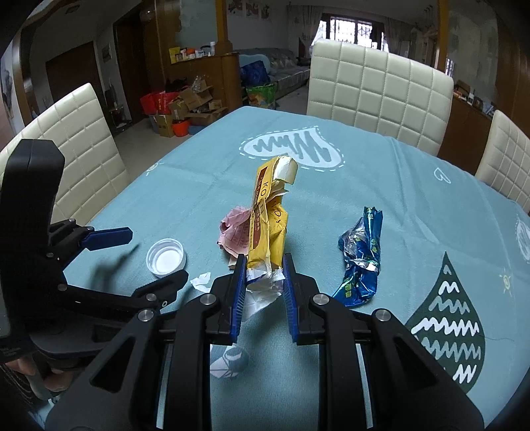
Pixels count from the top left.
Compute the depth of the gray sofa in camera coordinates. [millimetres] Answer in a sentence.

The depth is 3212mm.

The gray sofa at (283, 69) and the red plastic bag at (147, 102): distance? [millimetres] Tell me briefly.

~2593mm

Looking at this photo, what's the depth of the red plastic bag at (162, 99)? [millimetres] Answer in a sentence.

Its depth is about 1821mm.

